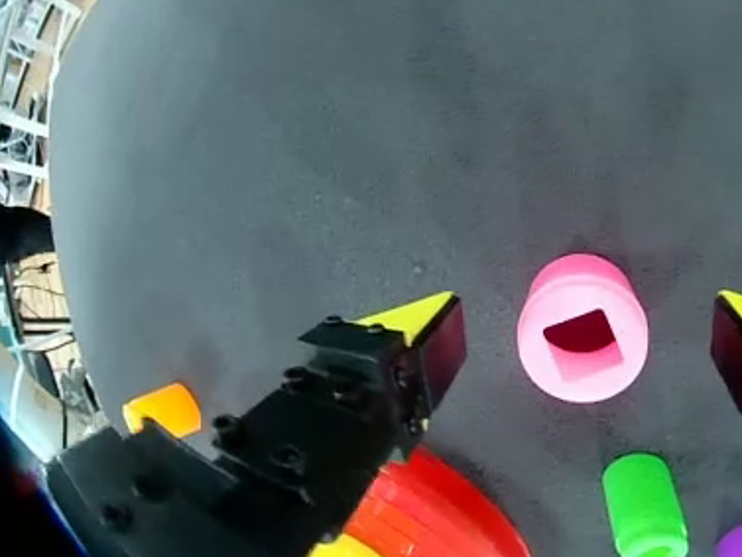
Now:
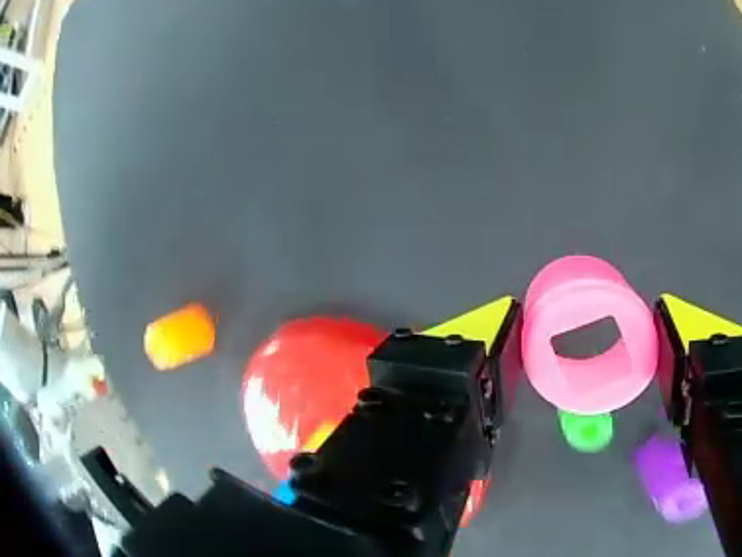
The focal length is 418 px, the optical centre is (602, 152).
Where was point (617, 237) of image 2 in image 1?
[673, 276]
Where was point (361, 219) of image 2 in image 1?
[326, 279]
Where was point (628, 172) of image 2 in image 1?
[680, 182]
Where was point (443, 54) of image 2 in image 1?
[410, 52]
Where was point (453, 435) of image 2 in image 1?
on the gripper
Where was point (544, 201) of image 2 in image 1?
[563, 237]
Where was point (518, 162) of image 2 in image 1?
[521, 185]
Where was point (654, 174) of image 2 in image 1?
[716, 180]
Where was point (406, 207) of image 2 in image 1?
[378, 260]
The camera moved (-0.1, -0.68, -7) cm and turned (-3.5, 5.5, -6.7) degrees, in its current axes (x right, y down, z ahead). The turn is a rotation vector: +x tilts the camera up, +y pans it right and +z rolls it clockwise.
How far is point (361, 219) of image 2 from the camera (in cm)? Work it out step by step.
In image 1: (326, 279)
Lens distortion: too large to triangulate
Depth by eye ~ 20.4 cm
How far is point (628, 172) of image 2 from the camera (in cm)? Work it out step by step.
In image 1: (680, 182)
Lens distortion: small
With the camera's turn undone = (680, 182) rotated by (3.5, -5.5, 6.7) degrees = (637, 163)
Disparity in x = 637 - 628 = 9 px, too small to triangulate
Depth by eye ~ 23.3 cm
